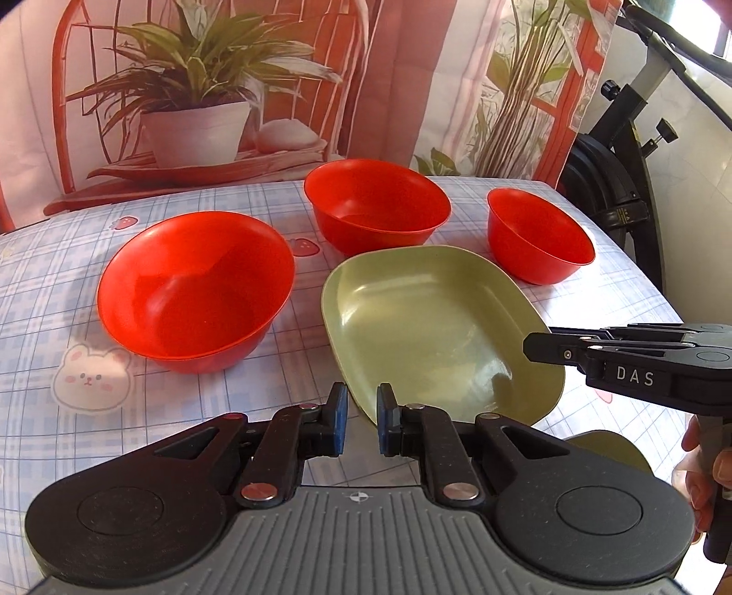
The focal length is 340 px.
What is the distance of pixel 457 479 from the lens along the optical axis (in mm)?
62

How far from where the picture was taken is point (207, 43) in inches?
11.34

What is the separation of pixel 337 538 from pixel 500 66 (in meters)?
0.634

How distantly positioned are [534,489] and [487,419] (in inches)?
1.40

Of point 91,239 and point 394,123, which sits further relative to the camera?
point 394,123

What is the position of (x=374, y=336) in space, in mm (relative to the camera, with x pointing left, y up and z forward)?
(-11, -18, 226)

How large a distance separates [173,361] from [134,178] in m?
0.391

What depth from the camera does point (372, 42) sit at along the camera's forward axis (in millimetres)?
362

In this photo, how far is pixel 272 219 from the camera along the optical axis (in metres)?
0.311

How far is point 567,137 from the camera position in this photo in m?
0.576

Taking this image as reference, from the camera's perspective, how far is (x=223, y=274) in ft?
0.761

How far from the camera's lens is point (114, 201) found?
38.7 cm

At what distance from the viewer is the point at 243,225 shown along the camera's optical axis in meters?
0.218

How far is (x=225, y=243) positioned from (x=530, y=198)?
305 mm

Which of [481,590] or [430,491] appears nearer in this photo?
[481,590]

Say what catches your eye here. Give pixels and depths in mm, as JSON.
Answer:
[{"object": "large red bowl", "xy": [197, 289], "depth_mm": 227}, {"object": "small red bowl", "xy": [538, 236], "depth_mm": 331}, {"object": "printed backdrop", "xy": [220, 92], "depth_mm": 345}, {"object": "green plate", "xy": [430, 321], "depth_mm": 243}]

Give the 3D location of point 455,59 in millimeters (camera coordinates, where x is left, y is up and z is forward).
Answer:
(-150, 384, 409)
